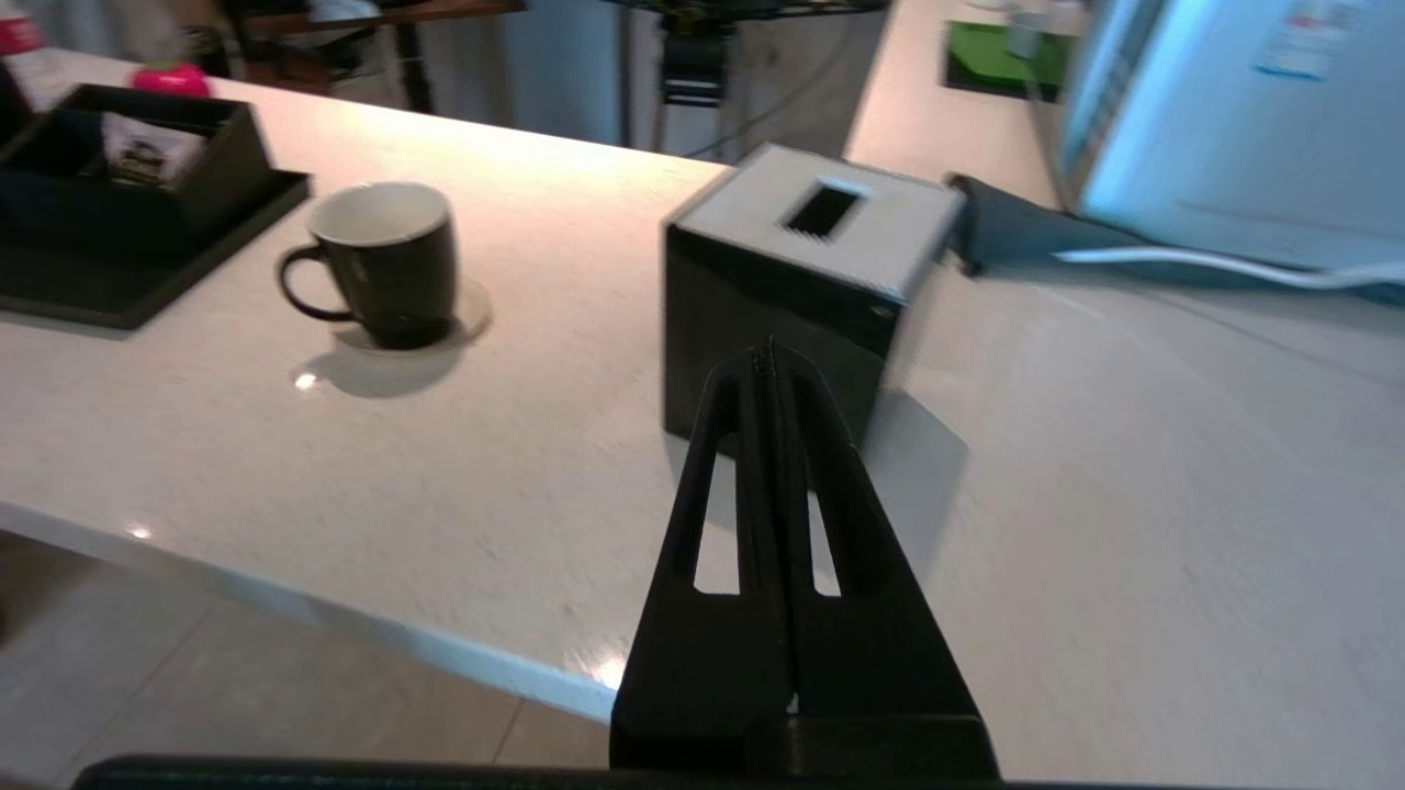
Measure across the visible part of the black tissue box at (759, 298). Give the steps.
True size ≈ 12.9 cm
Endpoints: (662, 275), (902, 332)
Size in pixels = sqrt((902 - 662)^2 + (332 - 275)^2) = 247 px
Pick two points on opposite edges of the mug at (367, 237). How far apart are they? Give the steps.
True size ≈ 10.5 cm
Endpoints: (367, 184), (367, 334)
Size in pixels = 334 - 184 = 150 px
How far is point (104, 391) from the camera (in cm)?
46.6
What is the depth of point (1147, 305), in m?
0.595
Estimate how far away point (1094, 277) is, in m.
0.623
